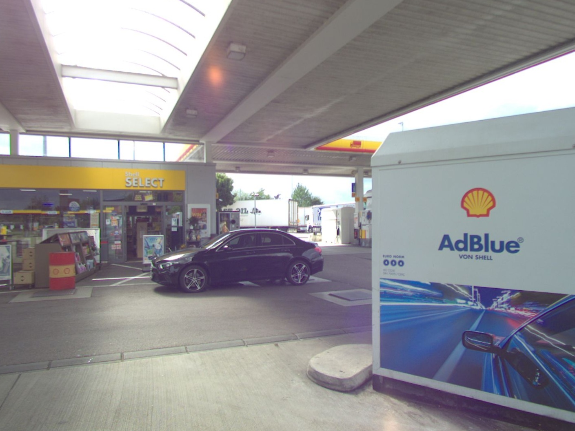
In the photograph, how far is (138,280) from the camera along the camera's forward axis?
38.2 feet

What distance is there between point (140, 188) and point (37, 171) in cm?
366

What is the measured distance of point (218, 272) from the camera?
9.63 metres

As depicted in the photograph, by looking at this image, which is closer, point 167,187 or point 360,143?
point 167,187

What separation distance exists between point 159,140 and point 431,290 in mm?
12240

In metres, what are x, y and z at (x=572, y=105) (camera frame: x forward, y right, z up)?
(2.94, 1.98, 0.74)

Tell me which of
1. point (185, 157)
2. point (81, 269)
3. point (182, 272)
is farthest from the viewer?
point (185, 157)

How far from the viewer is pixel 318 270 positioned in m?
10.7

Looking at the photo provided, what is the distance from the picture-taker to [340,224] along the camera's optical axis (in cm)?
2742

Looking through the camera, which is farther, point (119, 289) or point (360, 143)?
point (360, 143)

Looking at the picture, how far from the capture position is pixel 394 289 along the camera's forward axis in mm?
9808

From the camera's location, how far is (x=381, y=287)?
33.3 feet

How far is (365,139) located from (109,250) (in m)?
13.2

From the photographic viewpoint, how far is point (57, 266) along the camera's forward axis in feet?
31.3

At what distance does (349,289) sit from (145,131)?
10331 mm

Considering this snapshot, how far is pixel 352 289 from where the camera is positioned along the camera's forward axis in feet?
32.3

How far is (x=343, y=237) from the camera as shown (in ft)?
89.9

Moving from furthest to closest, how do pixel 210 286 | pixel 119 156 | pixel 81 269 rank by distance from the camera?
pixel 119 156
pixel 81 269
pixel 210 286

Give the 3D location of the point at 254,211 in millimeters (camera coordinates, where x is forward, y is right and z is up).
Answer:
(43647, -3526, 365)

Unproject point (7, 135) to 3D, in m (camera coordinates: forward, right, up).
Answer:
(14.56, -10.32, 2.88)

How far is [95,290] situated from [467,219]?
938 centimetres

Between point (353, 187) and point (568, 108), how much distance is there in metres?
23.7

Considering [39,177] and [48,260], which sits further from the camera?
[39,177]
